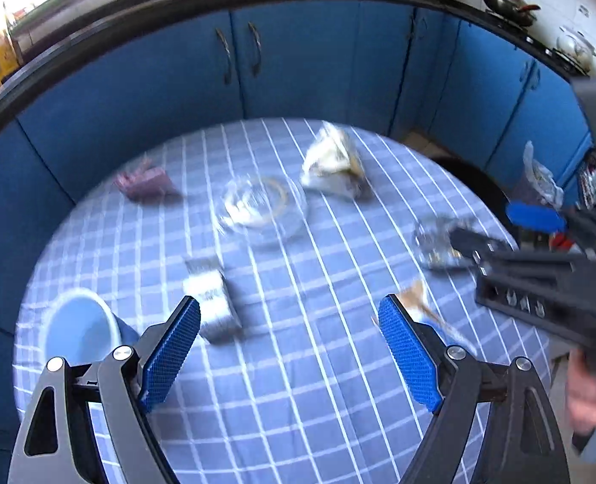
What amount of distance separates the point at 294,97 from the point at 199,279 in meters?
0.517

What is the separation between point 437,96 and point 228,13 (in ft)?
3.887

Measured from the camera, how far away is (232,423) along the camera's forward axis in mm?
148

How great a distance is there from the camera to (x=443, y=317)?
19.0 centimetres

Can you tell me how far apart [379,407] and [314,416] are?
4.7 cm

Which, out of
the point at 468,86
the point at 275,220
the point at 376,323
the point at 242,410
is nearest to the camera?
the point at 242,410

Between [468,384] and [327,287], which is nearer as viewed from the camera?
[468,384]

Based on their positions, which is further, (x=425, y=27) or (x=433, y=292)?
(x=425, y=27)

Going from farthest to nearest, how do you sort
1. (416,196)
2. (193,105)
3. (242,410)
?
(193,105) > (416,196) > (242,410)

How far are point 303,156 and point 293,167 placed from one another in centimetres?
2.2

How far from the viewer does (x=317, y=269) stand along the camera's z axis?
0.213m

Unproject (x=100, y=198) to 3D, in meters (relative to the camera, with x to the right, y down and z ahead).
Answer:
(-0.240, -0.052, 0.251)

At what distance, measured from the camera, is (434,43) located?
2.624 feet

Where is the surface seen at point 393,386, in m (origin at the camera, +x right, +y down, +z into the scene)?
(0.070, 0.106, 0.163)

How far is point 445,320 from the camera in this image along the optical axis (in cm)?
18.9

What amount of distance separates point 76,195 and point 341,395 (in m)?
0.462

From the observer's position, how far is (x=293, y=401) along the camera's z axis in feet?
0.521

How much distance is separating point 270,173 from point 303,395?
0.212m

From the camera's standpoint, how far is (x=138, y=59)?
0.259 m

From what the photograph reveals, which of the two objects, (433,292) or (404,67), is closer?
(433,292)

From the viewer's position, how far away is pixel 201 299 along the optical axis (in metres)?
0.178

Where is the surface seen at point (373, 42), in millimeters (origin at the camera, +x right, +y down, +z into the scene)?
(226, -581, 583)

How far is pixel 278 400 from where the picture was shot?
159 mm
